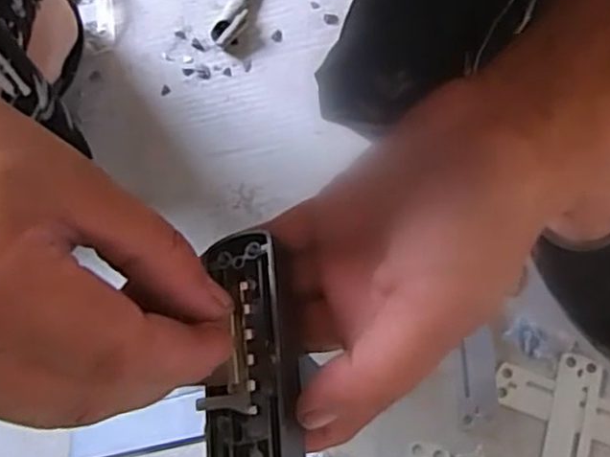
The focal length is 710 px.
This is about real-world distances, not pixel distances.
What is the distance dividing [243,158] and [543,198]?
13.20 inches

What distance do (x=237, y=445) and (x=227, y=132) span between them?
32.5cm

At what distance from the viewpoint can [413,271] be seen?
0.678ft

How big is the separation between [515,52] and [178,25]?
39.7 centimetres

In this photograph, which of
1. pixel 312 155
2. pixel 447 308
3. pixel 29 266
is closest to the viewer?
pixel 29 266

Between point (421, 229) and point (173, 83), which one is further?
point (173, 83)

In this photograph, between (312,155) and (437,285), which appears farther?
(312,155)

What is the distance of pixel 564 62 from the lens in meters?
0.21

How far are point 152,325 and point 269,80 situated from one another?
38.1cm

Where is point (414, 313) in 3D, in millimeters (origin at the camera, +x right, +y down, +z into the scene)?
(32, 24, 204)

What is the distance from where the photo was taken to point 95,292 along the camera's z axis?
0.18 metres

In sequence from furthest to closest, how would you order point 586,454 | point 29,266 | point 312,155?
point 312,155 → point 586,454 → point 29,266

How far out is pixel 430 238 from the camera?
20.7 centimetres

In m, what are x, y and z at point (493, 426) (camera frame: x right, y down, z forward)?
(0.116, 0.122, 0.437)

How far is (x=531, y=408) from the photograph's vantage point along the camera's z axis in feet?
1.46

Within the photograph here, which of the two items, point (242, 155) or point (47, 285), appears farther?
point (242, 155)

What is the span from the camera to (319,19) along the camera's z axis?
0.57 meters

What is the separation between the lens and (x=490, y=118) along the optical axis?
214 millimetres

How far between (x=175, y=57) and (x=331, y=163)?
0.16m

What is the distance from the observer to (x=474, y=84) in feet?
0.74

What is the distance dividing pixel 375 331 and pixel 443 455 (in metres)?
0.26

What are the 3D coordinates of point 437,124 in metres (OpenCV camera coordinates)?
(0.043, -0.034, 0.230)

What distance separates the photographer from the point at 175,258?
0.22 meters
